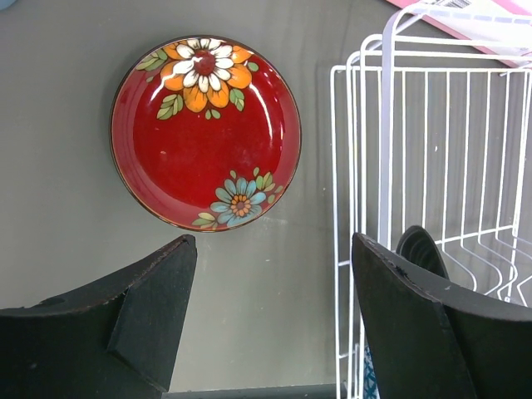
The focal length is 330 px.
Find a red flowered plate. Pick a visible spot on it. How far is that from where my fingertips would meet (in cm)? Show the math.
Where the fingertips would meet: at (272, 242), depth ≈ 14.9 cm
Red flowered plate: at (205, 129), depth ≈ 27.5 cm
Ahead = object depth - fingertip depth = 27.5 - 14.9 = 12.6 cm
Right of the fingertips ≈ -5.6 cm
Down from the fingertips ≈ -7.9 cm
Straight-line distance = √(ahead² + right² + down²) = √(12.6² + (-5.6)² + (-7.9)²) = 15.9 cm
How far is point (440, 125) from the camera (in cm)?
37.5
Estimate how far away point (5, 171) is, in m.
0.235
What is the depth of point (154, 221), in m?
0.279
